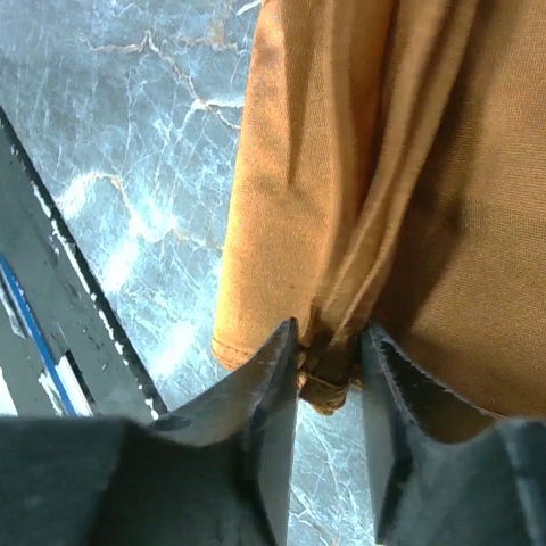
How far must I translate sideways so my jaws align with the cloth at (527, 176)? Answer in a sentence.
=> The lateral offset of the cloth at (527, 176) from the gripper fingertips is 5 centimeters to the right.
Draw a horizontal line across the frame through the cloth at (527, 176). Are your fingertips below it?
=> Yes.
